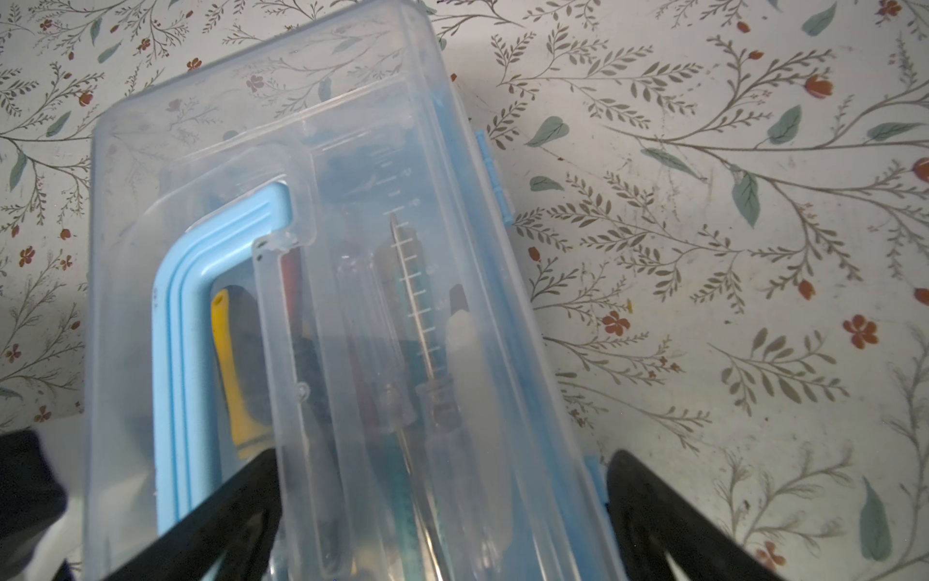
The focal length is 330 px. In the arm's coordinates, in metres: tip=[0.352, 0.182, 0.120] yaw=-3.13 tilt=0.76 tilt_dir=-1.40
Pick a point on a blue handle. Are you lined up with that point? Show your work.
Blue handle: at (185, 352)
Going straight down, the gripper lands at: (471, 424)
Offset right in the image ~ -0.086 m
Offset up in the image ~ 0.032 m
Image right, in the arm's axes = (cos(yaw), sin(yaw)) = (cos(-3.13), sin(-3.13)) = (-1.000, -0.012)
Image up, in the arm's axes = (-sin(yaw), cos(yaw)) = (0.012, -1.000)
Move = offset right * image right + offset up * image up = -0.086 * (-1.000, -0.012) + 0.032 * (0.012, -1.000) = (0.086, -0.031) m
New position = tip + move = (0.352, 0.182) + (0.086, -0.031) = (0.438, 0.151) m
Length of the move = sqrt(0.086**2 + (-0.031)**2) = 0.091 m
Lined up (within 0.02 m)? 0.091 >= 0.02, so no
